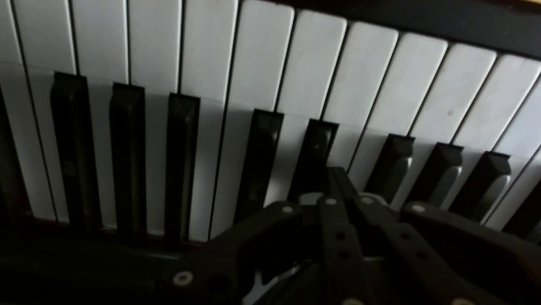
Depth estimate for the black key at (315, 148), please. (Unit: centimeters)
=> Looks like 16 cm.
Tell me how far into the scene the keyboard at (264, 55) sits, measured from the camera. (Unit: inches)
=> Close to 5 in.
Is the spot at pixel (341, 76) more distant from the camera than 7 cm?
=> Yes
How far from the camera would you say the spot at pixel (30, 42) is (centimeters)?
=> Roughly 14 cm from the viewpoint.
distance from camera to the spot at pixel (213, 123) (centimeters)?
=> Roughly 16 cm.
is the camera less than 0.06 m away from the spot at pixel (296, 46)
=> No
